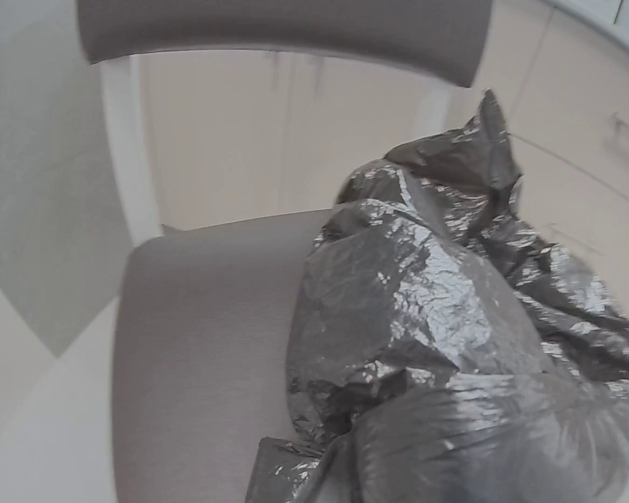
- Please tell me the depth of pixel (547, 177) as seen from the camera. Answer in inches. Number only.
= 15.3
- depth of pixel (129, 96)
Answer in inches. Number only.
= 8.0
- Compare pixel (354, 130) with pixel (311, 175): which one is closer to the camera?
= pixel (354, 130)
